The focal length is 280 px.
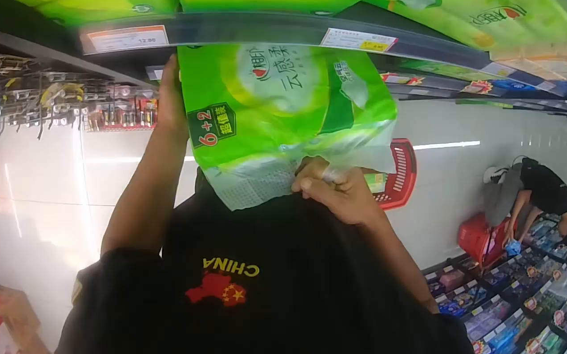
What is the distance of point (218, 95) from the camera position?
14.08 inches

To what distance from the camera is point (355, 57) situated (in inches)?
15.75

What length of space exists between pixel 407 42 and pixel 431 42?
42mm

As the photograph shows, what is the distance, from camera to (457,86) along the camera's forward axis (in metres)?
0.983

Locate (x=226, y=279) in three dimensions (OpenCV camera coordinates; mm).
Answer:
(-50, 93, 232)

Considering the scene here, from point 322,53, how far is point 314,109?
0.112 meters

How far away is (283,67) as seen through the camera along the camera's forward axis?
375 millimetres

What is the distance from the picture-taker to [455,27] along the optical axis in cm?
26.1

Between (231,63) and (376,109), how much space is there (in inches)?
8.75

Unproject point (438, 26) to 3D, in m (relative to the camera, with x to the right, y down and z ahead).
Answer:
(0.206, -0.186, 0.274)

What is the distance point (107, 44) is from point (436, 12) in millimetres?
385

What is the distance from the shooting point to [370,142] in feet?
1.291

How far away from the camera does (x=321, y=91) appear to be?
0.367 m

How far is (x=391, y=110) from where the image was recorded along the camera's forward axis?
37.7 cm

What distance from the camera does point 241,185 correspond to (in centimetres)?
38.1

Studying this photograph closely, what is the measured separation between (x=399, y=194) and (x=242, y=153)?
3.547 ft

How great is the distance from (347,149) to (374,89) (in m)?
0.099

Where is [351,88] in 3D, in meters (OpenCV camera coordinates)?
(0.100, -0.126, 0.374)
